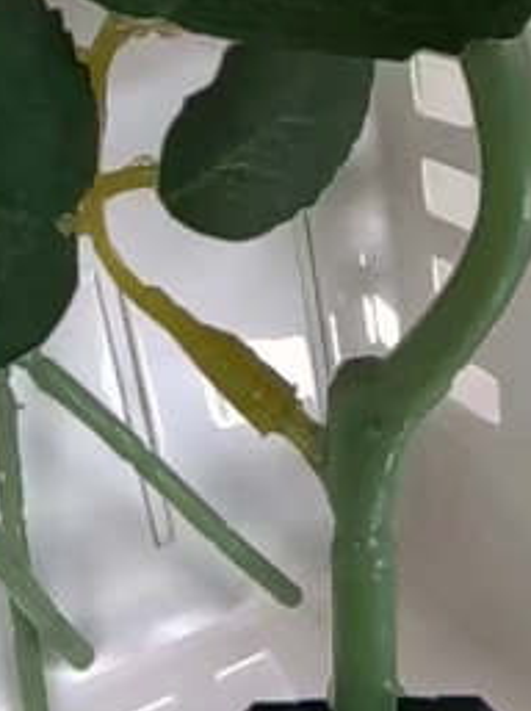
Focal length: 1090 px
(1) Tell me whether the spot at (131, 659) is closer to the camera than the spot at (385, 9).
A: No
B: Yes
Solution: A
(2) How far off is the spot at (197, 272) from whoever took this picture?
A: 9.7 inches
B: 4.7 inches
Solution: A
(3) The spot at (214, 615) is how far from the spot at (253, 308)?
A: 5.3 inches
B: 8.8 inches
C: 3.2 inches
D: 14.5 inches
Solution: C
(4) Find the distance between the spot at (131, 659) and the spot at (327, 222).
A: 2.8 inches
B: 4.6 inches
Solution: B
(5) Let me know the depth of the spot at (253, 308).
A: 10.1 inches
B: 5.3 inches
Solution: A
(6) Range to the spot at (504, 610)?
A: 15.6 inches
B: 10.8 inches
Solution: B
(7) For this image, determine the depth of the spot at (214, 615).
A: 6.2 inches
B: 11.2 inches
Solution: B
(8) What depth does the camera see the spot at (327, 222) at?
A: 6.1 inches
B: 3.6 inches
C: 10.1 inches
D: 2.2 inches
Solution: C
